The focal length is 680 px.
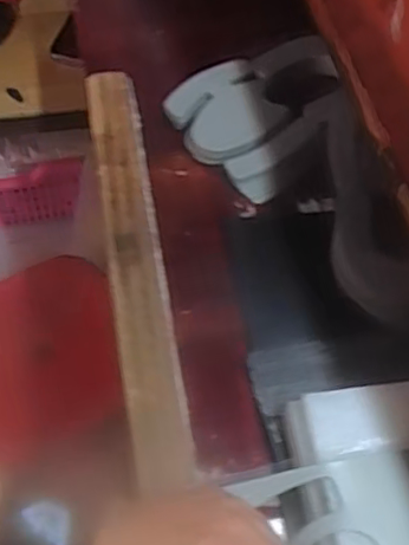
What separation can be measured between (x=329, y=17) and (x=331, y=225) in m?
0.142

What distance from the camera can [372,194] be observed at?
20.17 inches

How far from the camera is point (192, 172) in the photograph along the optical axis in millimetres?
549

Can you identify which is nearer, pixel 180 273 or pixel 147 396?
pixel 147 396

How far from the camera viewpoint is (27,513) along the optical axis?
32.3 centimetres

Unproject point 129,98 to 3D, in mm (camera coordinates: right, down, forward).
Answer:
(-60, -138, 555)

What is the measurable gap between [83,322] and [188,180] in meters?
0.458

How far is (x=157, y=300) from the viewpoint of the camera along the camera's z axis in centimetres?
45.6

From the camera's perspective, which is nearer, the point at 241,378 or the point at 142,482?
the point at 142,482

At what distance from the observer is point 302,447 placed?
1.245 feet

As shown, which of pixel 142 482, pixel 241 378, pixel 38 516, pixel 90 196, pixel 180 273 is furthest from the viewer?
pixel 90 196

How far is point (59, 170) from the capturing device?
1.152 meters

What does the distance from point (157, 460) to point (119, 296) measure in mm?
114

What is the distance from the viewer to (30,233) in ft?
4.219

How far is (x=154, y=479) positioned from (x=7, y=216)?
0.948 meters

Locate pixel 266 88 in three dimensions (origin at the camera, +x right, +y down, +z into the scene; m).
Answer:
(0.050, -0.149, 0.573)

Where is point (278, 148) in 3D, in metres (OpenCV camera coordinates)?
(0.057, -0.096, 0.545)

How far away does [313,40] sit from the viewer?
0.609 meters

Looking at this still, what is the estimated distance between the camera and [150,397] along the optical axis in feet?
1.404

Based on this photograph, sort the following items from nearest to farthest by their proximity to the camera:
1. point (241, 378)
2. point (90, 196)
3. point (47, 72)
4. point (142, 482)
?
point (142, 482) < point (241, 378) < point (47, 72) < point (90, 196)

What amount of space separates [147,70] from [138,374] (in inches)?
14.52

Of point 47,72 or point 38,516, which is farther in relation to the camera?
point 47,72

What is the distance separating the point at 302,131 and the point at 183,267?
0.149 m
